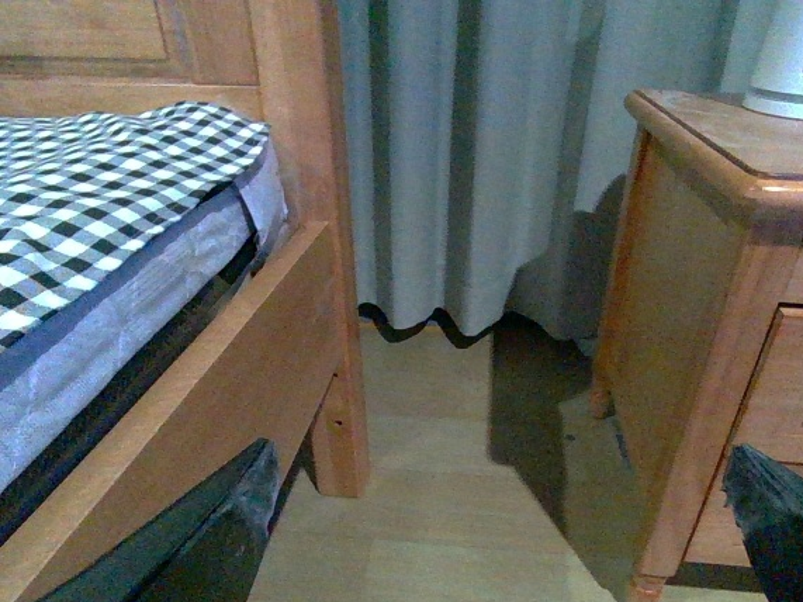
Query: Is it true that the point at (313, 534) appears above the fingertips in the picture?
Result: No
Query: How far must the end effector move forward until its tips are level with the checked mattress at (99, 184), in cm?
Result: ~25.4 centimetres
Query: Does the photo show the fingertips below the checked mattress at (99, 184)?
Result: Yes
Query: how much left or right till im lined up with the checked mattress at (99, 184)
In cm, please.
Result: Left: 21.5 centimetres
